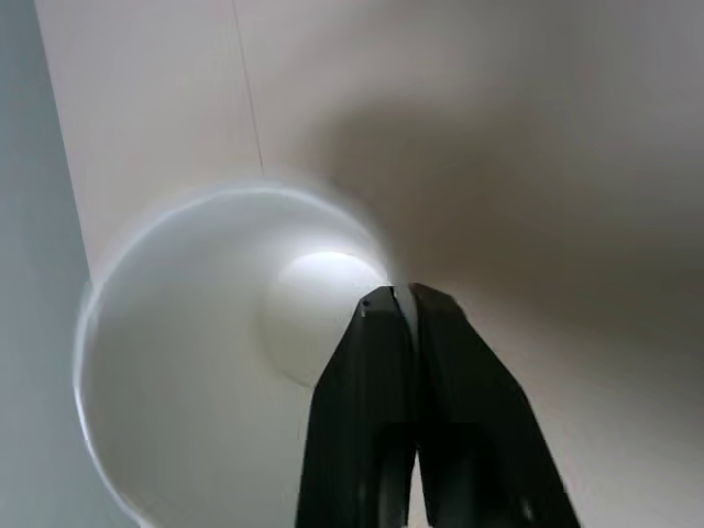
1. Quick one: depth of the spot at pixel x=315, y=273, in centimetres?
That's 15.4 cm.
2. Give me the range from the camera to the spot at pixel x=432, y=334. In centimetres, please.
Close to 7.1 cm.
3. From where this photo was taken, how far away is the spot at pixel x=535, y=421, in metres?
Somewhere near 0.061 m.
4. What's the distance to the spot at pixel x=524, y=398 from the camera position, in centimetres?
It's roughly 6.3 cm from the lens.
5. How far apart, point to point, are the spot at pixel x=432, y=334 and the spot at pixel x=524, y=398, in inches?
It's about 0.6 in.
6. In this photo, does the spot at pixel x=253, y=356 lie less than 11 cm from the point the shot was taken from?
No.
